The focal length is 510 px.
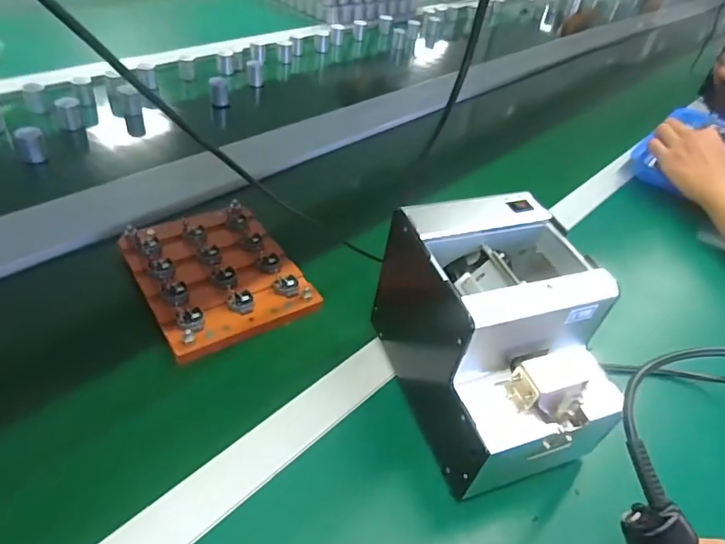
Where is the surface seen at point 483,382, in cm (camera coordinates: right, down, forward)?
(8.8, 8.0, 37.0)

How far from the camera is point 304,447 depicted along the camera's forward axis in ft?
1.291

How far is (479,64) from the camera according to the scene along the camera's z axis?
1591mm

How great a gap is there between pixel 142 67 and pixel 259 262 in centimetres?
49.0

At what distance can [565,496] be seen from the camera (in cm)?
39.9

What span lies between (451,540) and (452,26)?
53.65 inches

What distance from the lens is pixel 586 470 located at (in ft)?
1.362

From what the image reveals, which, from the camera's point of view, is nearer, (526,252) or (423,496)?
(423,496)

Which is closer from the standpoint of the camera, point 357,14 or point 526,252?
point 526,252

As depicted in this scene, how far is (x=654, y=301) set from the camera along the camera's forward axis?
688 mm

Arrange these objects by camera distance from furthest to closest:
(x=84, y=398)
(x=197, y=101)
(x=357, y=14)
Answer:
(x=357, y=14) → (x=197, y=101) → (x=84, y=398)

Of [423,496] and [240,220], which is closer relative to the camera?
[423,496]

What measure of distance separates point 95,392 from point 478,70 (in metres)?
1.509

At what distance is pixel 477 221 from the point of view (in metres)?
0.404

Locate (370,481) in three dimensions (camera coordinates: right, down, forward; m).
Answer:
(0.006, 0.156, 0.381)

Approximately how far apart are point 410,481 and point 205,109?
2.515 feet

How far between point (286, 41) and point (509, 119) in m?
1.324

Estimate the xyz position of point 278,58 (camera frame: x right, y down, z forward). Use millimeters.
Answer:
(-166, -423, 1012)

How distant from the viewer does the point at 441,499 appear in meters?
0.376

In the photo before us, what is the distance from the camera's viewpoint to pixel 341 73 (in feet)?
4.386

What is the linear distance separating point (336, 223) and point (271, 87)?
1.158 ft

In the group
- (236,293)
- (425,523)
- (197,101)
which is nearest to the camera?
(425,523)

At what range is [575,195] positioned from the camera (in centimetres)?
76.5
